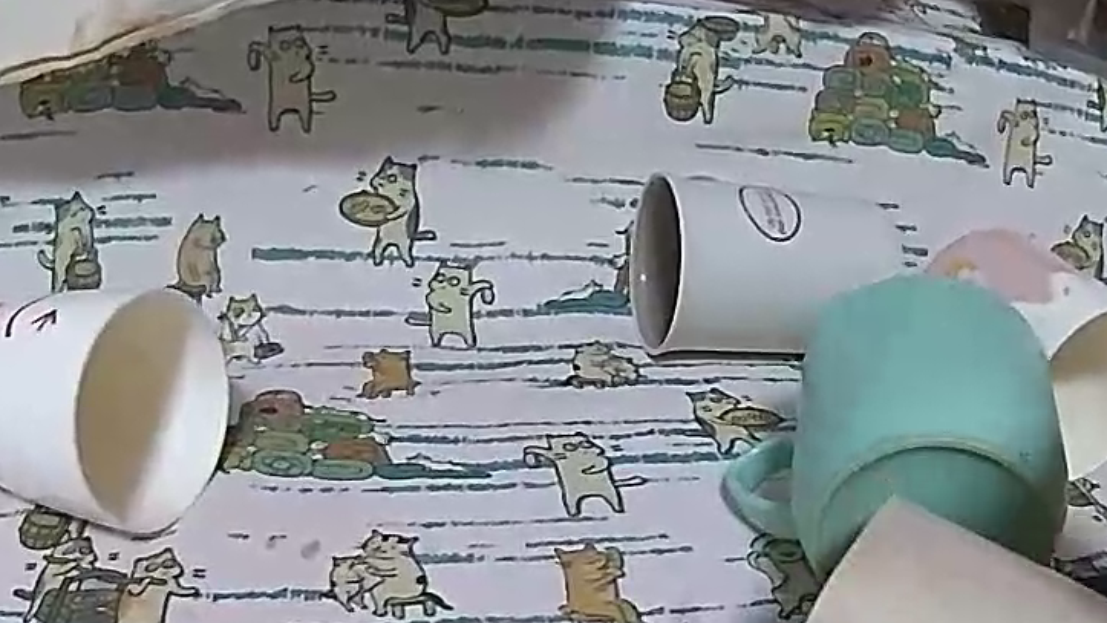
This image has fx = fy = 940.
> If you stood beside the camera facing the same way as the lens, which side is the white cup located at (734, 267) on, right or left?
right
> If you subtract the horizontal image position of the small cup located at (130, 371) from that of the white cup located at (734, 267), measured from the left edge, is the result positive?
yes
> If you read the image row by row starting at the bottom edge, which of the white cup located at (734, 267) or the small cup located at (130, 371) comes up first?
the small cup
